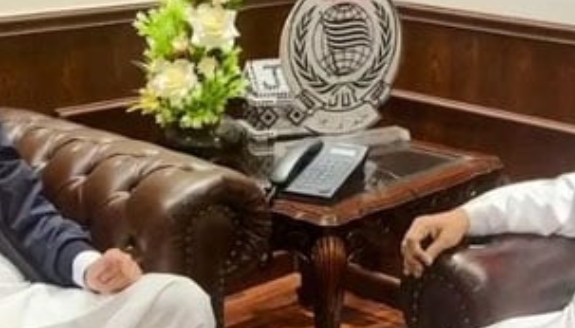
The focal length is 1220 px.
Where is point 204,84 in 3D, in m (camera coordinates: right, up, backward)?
(-0.19, 0.18, -2.84)

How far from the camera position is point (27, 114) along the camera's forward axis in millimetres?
2837

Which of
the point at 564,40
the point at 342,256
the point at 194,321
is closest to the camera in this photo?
the point at 194,321

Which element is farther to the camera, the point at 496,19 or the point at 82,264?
the point at 496,19

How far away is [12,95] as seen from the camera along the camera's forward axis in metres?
3.14

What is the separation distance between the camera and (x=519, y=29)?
3.27 metres

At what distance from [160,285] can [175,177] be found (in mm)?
271

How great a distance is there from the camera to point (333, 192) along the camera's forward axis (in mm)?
2649

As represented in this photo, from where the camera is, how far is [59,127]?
2734mm

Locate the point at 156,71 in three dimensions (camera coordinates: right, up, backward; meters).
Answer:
(-0.30, 0.21, -2.86)

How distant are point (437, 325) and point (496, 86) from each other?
1.25 meters

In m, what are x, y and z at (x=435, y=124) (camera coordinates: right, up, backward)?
(0.43, 0.12, -3.55)

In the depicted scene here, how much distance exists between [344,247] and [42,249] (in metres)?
0.63

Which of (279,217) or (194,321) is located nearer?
(194,321)

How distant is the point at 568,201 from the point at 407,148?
0.71 meters

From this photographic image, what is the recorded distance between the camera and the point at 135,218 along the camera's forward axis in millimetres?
2402

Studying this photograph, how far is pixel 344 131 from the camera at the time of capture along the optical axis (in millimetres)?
2988

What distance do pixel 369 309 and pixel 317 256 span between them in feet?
3.62

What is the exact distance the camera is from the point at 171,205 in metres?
2.35

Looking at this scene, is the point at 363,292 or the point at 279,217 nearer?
the point at 279,217

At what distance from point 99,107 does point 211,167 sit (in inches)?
37.0

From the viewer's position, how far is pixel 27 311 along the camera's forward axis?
228cm

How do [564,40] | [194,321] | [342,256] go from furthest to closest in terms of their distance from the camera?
1. [564,40]
2. [342,256]
3. [194,321]
